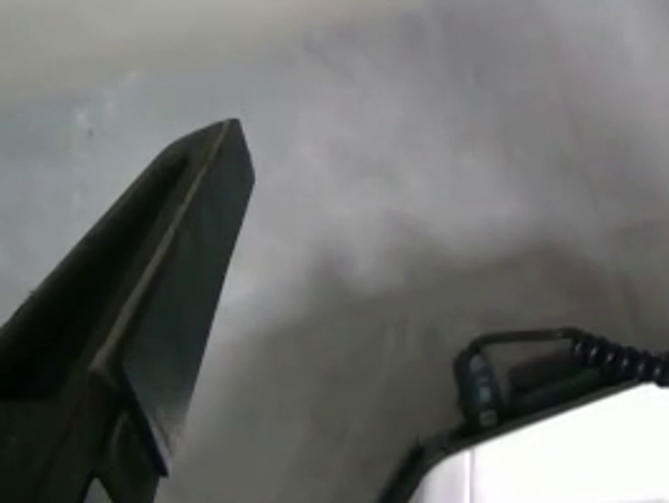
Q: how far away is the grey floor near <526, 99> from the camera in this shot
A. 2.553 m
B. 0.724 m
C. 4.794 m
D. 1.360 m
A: B. 0.724 m
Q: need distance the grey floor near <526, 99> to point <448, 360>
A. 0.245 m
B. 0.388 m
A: A. 0.245 m
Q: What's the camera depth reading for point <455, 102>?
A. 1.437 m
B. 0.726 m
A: B. 0.726 m
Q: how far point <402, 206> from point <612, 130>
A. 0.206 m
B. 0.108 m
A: A. 0.206 m
